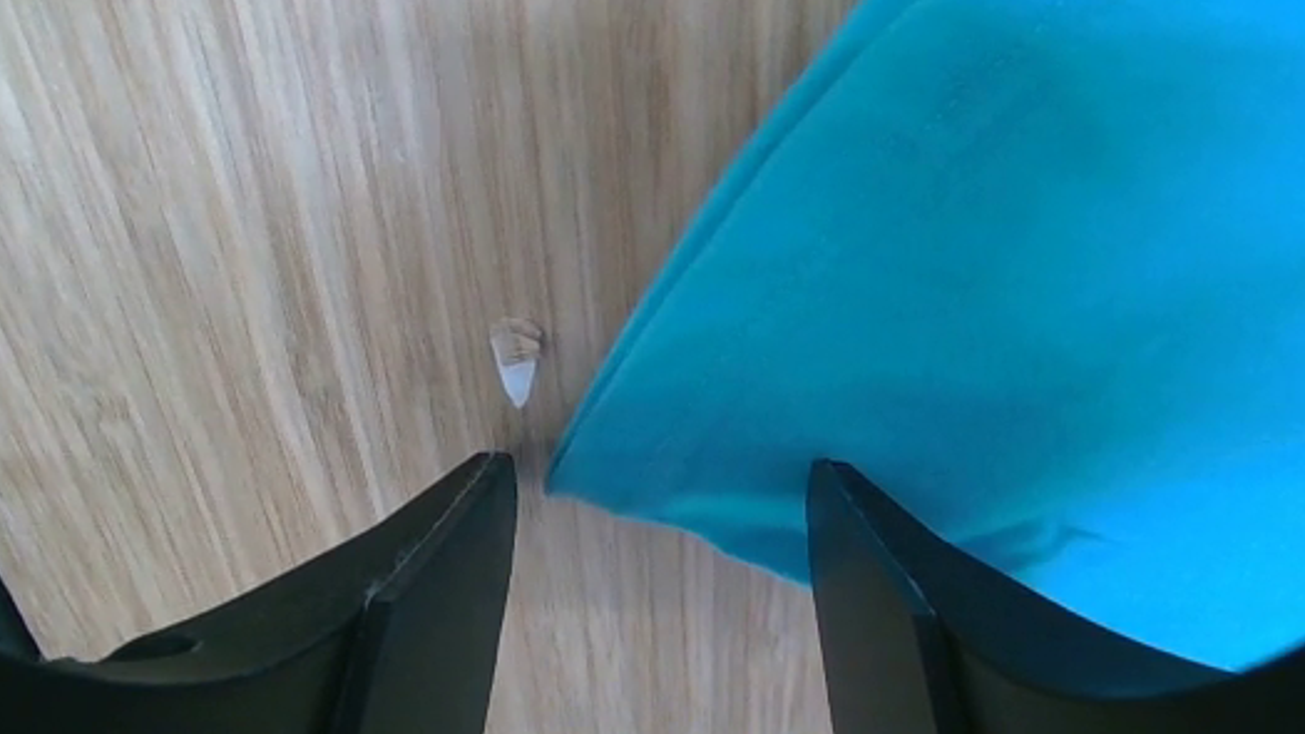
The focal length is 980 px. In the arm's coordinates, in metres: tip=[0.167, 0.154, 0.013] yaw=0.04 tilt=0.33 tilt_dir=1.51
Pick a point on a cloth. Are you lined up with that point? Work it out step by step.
Cloth: pixel (1085, 252)
Spot straight below the gripper: (653, 468)
Offset right in the image ≈ 0.059 m
Offset up in the image ≈ 0.038 m
Image right, in the arm's axes = (cos(yaw), sin(yaw)) = (cos(0.04), sin(0.04)) = (0.999, 0.040)
Image up, in the arm's axes = (-sin(yaw), cos(yaw)) = (-0.040, 0.999)
Move = offset right × image right + offset up × image up = 0.059 × (0.999, 0.040) + 0.038 × (-0.040, 0.999) = (0.057, 0.040) m
New position = tip + move = (0.167, 0.154) + (0.057, 0.040) = (0.224, 0.194) m
Length of the move = √(0.057² + 0.040²) = 0.070 m
Lined up (within 0.02 m)? 0.070 ≥ 0.02, so no
